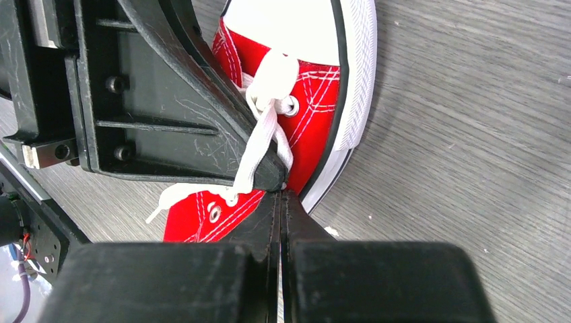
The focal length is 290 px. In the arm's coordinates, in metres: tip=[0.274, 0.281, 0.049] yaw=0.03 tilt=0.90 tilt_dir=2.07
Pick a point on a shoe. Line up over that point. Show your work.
Shoe: pixel (294, 43)
Going straight down, the gripper lands at: (310, 184)
Error right in the image ≈ 0.013 m (measured in the arm's xy plane; from this camera angle, the point appears left of the landing spot)
Error up in the image ≈ 0.071 m
Image right, in the arm's axes = (cos(yaw), sin(yaw)) = (cos(0.03), sin(0.03)) = (1.000, 0.030)
Image up, in the arm's axes = (-sin(yaw), cos(yaw)) = (-0.030, 1.000)
Move = error right × image right + error up × image up = 0.013 × (1.000, 0.030) + 0.071 × (-0.030, 1.000) = (0.011, 0.071) m
Goal = tip + move = (0.274, 0.281) + (0.011, 0.071) = (0.285, 0.352) m
Length of the move = √(0.011² + 0.071²) = 0.072 m
Lined up already (within 0.02 m)? 0.072 ≥ 0.02, so no
